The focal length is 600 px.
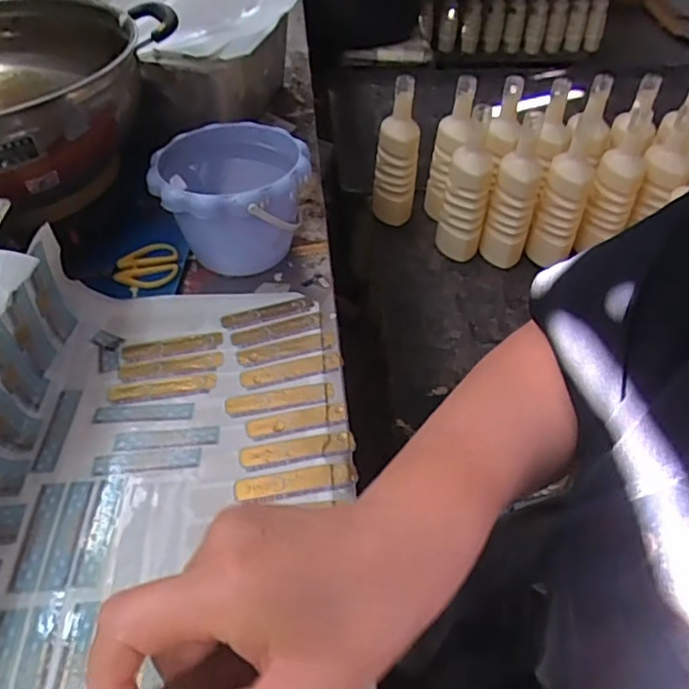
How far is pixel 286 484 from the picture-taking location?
465 millimetres

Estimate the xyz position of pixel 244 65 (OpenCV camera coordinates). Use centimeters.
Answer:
(-12.3, -34.3, 74.2)

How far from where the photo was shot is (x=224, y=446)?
0.489m

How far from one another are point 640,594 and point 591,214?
0.886 meters

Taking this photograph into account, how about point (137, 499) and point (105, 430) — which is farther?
point (105, 430)

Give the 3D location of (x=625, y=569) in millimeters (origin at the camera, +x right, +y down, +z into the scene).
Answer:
(118, 94, 252)

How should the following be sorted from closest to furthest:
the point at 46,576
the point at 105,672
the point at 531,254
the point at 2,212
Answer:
the point at 105,672
the point at 46,576
the point at 2,212
the point at 531,254

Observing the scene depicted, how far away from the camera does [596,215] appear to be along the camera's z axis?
1.014 metres

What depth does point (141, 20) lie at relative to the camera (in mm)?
629

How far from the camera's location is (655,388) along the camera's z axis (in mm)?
279

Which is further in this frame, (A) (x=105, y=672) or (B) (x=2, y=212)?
(B) (x=2, y=212)

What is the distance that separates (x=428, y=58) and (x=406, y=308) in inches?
59.83

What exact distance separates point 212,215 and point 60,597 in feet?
1.085

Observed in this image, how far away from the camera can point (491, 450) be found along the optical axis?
305mm

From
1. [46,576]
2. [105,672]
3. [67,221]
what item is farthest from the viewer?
[67,221]

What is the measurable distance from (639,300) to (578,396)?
7.0cm

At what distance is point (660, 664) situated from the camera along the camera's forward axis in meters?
0.231

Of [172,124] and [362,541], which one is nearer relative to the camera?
[362,541]

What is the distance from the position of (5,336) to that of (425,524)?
0.377m

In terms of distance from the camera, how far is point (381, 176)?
1.120m

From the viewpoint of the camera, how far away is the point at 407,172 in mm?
1106

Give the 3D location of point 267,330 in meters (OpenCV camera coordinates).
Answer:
(-0.074, -0.014, 0.585)

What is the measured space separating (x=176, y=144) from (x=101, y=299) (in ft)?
0.638
